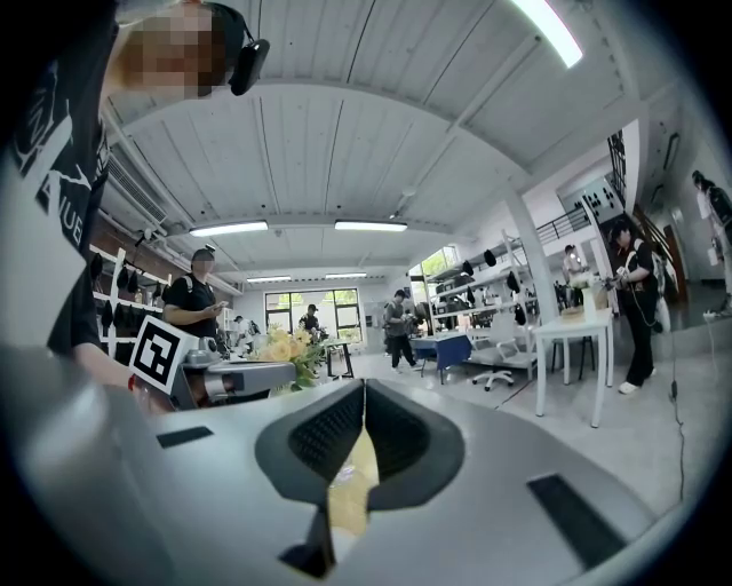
Of the spot at (380, 197) and the spot at (357, 333), which one is farther from the camera? Reply in plain English.
Answer:
That would be the spot at (357, 333).
Nearer to camera: the spot at (366, 299), or the spot at (382, 207)? Reply in plain English.
Answer:
It looks like the spot at (382, 207) is nearer.
Guess how far the spot at (301, 211) is from the lens. Reply in plain English.
Answer:
Its depth is about 2.45 m.
Say the depth of the spot at (496, 404). Reply in plain English.
Answer:
Depth: 1.33 m.
How far off is the spot at (512, 383) from the spot at (301, 211)? Reply in plain English.
Answer:
~3.81 m
Depth reading at the spot at (512, 383)? Reply in plain English.
Answer:
Roughly 1.59 m.
